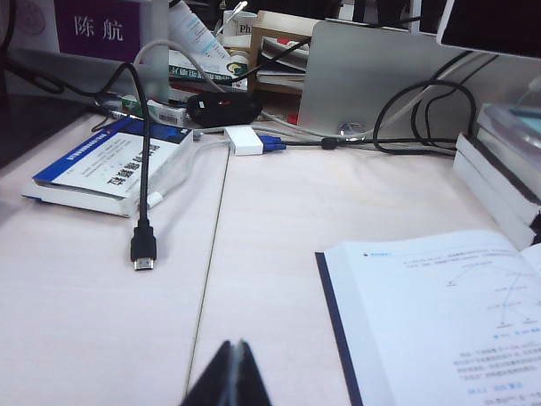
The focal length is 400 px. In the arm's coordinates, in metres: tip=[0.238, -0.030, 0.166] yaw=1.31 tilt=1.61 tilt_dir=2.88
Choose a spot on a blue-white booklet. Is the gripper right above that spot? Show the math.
Blue-white booklet: at (111, 166)
Spot straight below the gripper: below the picture
Error right in the picture ≈ -0.152 m
Error up in the picture ≈ 0.322 m
Picture right, in the arm's axes = (cos(yaw), sin(yaw)) = (cos(1.31), sin(1.31)) = (0.258, 0.966)
Picture up, in the arm's axes = (-sin(yaw), cos(yaw)) = (-0.966, 0.258)
Move = error right * picture right + error up * picture up = -0.152 * (0.258, 0.966) + 0.322 * (-0.966, 0.258) = (-0.350, -0.064) m
Goal = tip + move = (0.238, -0.030) + (-0.350, -0.064) = (-0.112, -0.094) m
Length of the move = sqrt((-0.350)^2 + (-0.064)^2) = 0.356 m
Lined up (within 0.02 m)? 0.356 >= 0.02, so no
